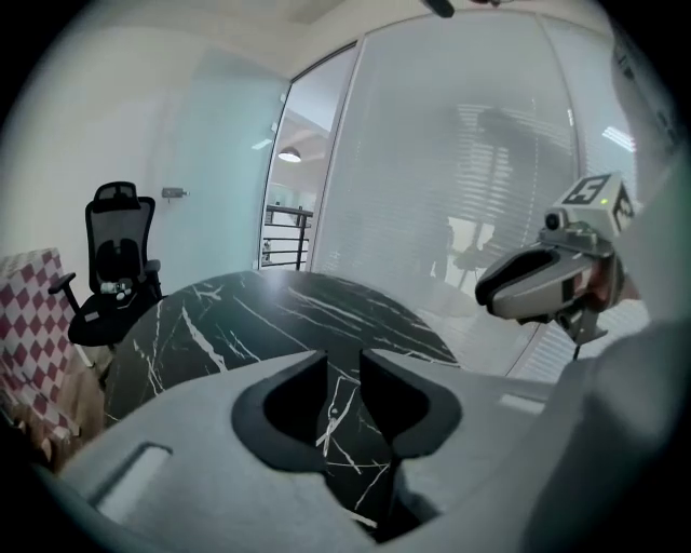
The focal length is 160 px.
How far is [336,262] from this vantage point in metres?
0.863

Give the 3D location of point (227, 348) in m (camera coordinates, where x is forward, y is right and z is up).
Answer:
(0.261, -0.229, -0.146)

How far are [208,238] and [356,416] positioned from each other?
163.5 cm

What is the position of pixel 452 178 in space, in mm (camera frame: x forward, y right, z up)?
(476, 385, 340)

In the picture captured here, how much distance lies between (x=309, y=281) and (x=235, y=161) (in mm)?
1364

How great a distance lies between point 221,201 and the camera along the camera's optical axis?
1145 mm

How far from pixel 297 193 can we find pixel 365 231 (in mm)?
3049

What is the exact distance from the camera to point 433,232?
550 mm

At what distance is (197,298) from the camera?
357mm

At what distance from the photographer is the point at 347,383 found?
0.851 ft

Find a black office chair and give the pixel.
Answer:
(113, 254)

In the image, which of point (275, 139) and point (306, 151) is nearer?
point (275, 139)

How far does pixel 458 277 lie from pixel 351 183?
63.2 centimetres

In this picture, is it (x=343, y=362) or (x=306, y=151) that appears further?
(x=306, y=151)

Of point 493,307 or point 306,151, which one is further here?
point 306,151

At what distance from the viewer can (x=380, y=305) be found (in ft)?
1.831

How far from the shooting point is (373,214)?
27.41 inches

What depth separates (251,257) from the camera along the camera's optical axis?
1.559 m
